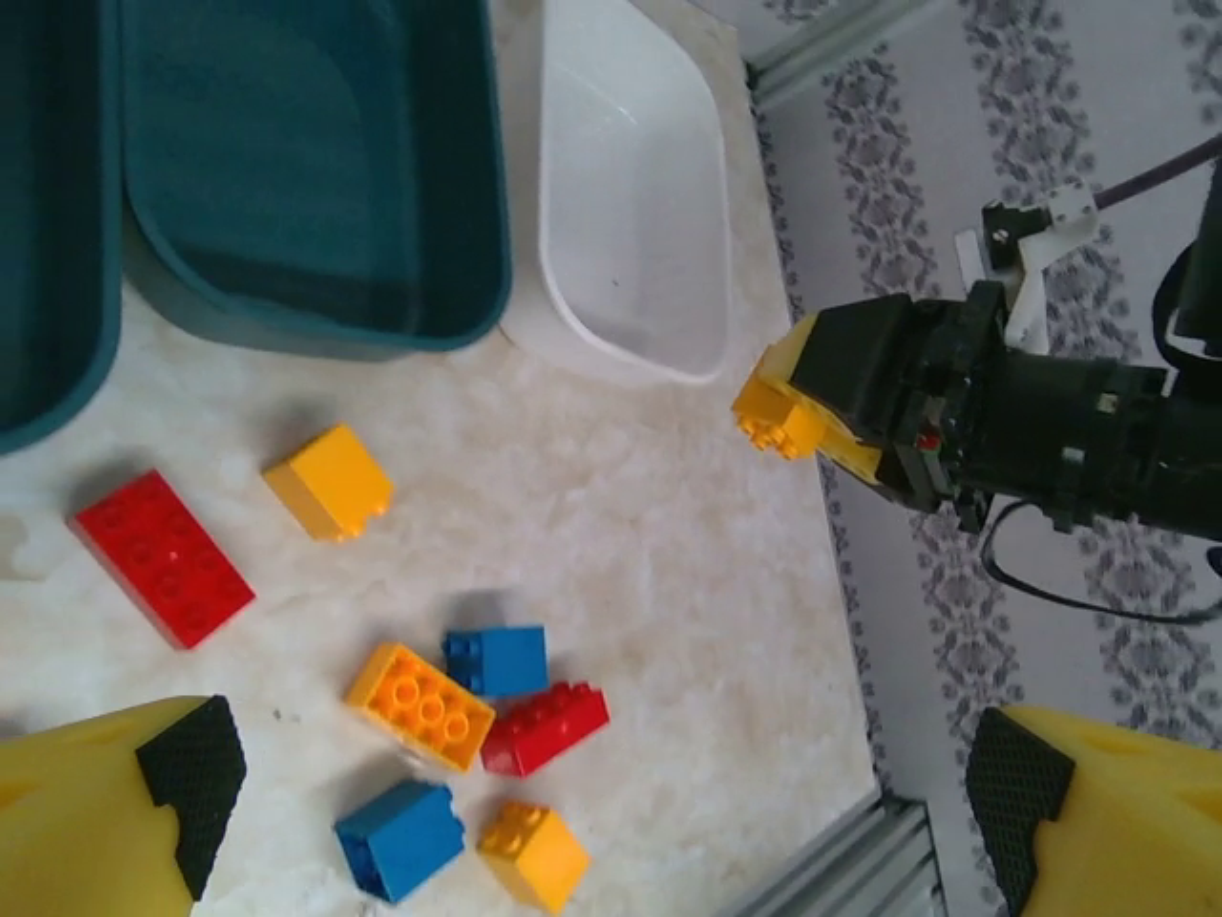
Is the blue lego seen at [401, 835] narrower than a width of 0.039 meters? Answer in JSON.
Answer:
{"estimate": false}
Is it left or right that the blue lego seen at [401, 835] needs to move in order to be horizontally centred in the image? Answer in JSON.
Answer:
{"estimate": "right"}
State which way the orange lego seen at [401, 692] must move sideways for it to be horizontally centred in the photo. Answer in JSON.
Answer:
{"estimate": "right"}
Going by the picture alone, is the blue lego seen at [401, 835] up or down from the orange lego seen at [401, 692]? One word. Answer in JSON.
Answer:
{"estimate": "down"}
